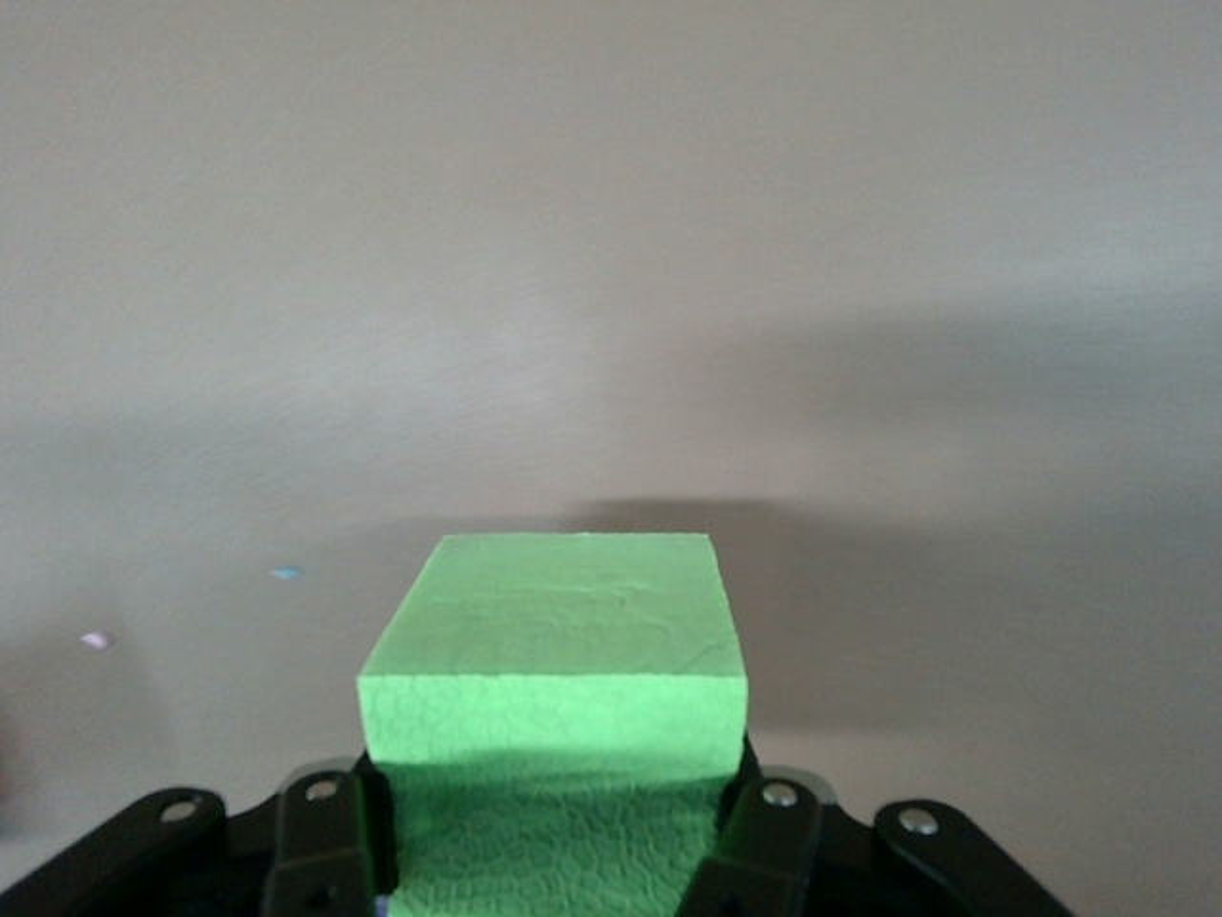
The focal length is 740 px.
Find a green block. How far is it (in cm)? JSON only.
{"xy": [554, 682], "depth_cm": 11.7}
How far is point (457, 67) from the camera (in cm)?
20.8
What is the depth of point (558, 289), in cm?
21.3
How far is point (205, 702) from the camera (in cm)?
24.4
